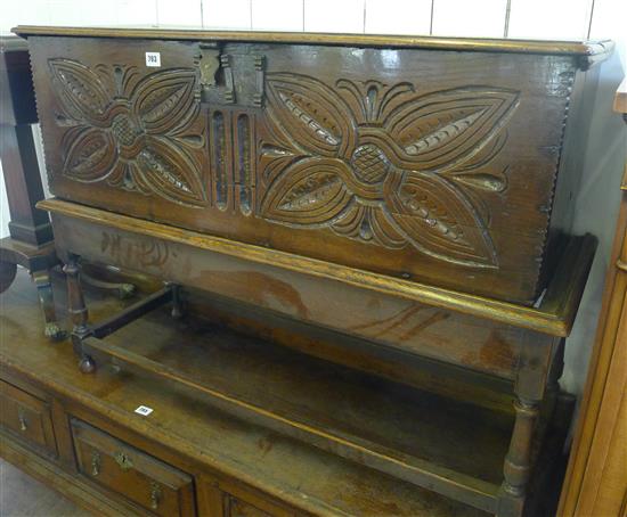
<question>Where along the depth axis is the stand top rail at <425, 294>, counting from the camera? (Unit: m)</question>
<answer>That's 1.180 m.</answer>
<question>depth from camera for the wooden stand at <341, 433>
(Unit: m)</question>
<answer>Approximately 1.375 m.</answer>
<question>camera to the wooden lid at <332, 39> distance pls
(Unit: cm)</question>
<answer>It's about 114.5 cm away.</answer>
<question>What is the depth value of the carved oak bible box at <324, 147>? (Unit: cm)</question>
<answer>Somewhere near 121.5 cm.</answer>
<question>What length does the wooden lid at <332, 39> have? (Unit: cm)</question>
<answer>Probably 71.1 cm.</answer>
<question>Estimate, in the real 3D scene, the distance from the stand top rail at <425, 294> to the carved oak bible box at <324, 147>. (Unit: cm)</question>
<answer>The distance is about 23.5 cm.</answer>
